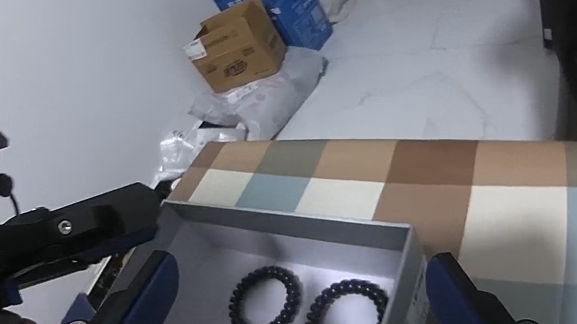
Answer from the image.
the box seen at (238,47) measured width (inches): 11.5
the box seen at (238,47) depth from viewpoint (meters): 1.057
